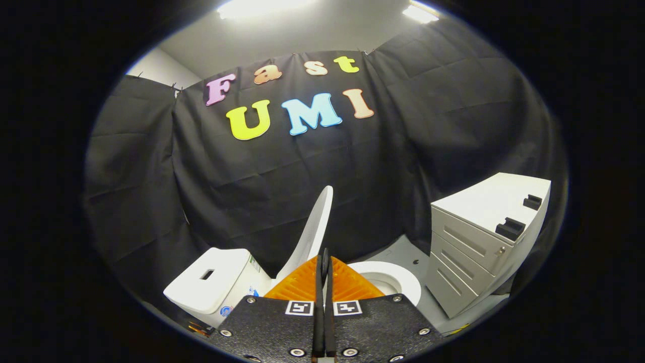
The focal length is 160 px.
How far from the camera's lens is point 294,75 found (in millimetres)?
1019

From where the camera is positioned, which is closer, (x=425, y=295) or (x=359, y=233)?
(x=425, y=295)

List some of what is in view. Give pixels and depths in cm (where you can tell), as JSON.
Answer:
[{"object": "tank", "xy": [211, 280], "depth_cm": 28.7}, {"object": "white toilet lid", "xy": [316, 227]}, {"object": "white drawer cabinet", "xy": [484, 237]}]

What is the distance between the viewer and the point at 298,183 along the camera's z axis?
3.424 ft

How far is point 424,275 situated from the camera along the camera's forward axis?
0.801 meters

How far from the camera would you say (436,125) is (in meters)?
0.818

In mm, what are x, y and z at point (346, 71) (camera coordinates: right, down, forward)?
(169, -1154, 1074)

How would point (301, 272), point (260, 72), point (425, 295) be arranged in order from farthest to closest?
point (260, 72) → point (425, 295) → point (301, 272)

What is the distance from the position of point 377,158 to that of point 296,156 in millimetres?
579

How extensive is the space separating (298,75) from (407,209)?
1.534 meters

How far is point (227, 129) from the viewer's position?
94.1 cm

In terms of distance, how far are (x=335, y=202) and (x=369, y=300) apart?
1030 millimetres

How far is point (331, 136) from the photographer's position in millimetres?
1071

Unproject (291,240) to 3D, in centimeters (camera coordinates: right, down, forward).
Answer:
(-24.7, 40.6, 105.4)

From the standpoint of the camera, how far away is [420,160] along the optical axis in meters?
1.058

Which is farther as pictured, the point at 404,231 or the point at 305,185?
the point at 404,231

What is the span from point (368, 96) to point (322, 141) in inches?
23.56

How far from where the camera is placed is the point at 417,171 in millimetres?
1099
